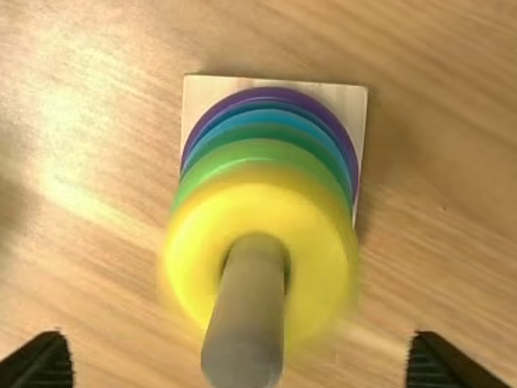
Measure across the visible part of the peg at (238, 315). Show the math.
True size: about 1.4 cm
Opposite edges: (212, 314), (284, 317)
Apparent size = sqrt((284 - 212)^2 + (317 - 314)^2) = 72 px
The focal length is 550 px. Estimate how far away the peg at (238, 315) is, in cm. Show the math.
Depth = focal length * true size / apparent size = 550 * 1.4 / 72 = 10.7 cm
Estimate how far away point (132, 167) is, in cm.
27.8
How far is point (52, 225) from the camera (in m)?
0.287
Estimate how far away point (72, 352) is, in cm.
30.1
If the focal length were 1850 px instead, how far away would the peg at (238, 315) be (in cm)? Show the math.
Depth = focal length * true size / apparent size = 1850 * 1.4 / 72 = 36.0 cm
